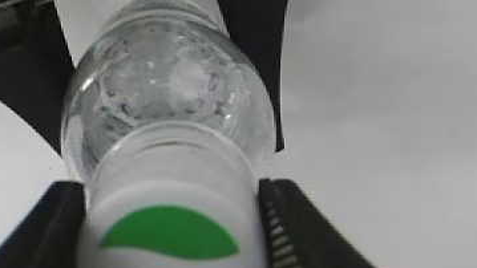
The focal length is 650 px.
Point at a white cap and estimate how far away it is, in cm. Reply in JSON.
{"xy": [172, 246], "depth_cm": 10.1}
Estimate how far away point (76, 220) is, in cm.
10.4
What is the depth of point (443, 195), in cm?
28.9
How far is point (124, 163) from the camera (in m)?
0.110
